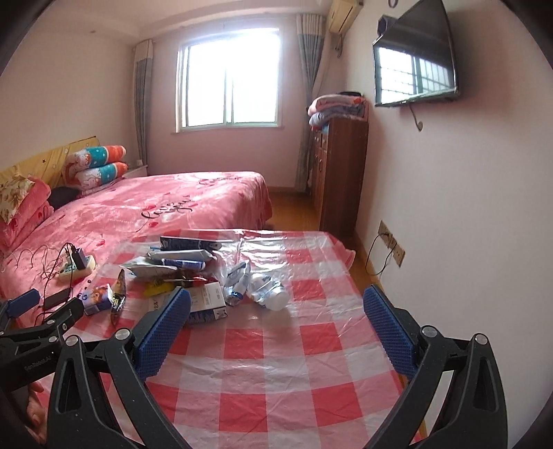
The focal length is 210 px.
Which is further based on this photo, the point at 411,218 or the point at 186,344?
the point at 411,218

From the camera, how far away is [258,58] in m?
2.058

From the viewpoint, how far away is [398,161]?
3.146 feet

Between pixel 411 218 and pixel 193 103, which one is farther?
pixel 193 103

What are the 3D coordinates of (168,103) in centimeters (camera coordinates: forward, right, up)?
(228.4, -151.9, 173.6)

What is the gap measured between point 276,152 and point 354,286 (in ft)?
7.978

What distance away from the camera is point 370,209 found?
1.373 meters

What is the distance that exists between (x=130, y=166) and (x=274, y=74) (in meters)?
2.253

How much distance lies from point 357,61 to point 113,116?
3.004 meters

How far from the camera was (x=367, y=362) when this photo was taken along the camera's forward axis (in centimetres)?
23.9

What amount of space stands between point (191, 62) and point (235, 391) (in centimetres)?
334.6

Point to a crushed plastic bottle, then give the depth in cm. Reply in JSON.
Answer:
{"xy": [268, 292], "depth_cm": 34.8}

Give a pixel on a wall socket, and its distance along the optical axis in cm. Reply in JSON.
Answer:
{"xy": [391, 242], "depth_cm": 104.2}

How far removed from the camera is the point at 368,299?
0.103 m

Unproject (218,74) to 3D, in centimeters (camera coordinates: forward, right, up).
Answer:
(218.8, -78.9, 204.5)

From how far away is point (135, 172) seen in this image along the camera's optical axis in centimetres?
217.3

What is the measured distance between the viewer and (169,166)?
8.746 ft

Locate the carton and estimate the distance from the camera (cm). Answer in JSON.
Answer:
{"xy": [207, 301], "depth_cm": 31.3}

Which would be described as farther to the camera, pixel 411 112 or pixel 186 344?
pixel 411 112

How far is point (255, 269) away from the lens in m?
0.438
